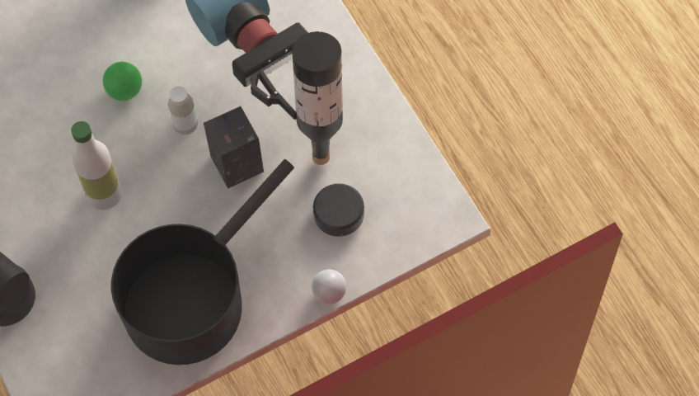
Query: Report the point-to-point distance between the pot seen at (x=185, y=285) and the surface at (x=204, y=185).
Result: Straight line: 0.19 meters.
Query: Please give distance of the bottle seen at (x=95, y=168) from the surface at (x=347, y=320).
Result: Just about 0.87 meters.
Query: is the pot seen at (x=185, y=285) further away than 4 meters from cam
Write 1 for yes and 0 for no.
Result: 0
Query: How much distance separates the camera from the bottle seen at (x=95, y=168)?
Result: Estimated at 2.53 meters.
